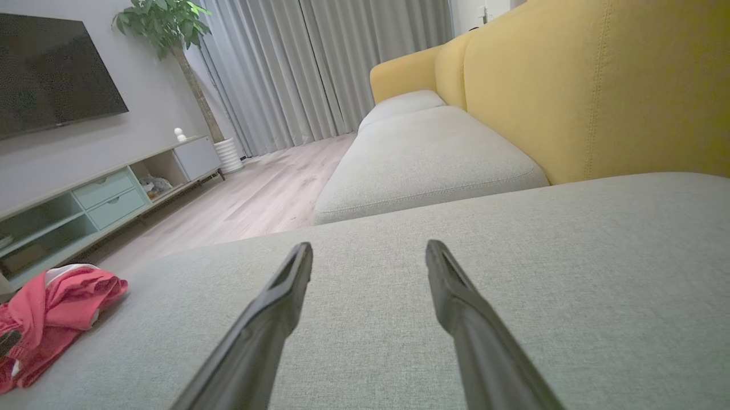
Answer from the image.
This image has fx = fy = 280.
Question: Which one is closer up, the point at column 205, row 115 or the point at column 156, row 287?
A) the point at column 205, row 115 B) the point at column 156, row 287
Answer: B

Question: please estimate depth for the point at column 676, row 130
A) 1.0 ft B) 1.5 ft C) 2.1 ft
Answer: B

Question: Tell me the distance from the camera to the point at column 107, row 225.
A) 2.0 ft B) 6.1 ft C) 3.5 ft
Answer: B

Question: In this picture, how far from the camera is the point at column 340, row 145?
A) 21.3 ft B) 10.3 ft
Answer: B

